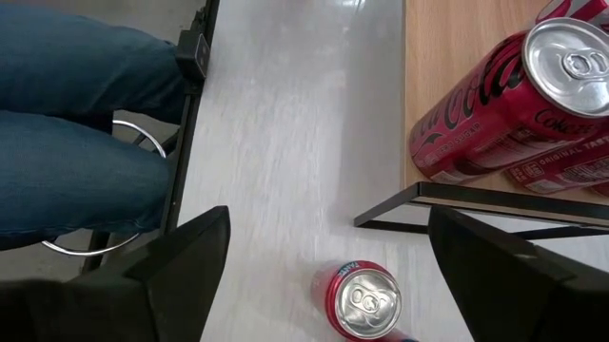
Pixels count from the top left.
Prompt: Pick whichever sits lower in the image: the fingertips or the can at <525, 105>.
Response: The fingertips are lower in the image.

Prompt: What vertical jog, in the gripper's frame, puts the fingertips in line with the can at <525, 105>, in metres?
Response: Go 0.033m up.

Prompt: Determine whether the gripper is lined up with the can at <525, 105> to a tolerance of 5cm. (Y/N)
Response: N

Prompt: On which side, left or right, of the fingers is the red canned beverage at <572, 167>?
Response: That's right.

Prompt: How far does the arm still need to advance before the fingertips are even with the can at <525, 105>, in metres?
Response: The can at <525, 105> is 0.055m ahead.

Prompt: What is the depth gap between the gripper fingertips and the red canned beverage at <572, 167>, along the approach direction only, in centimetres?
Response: About 9.3cm, forward only.

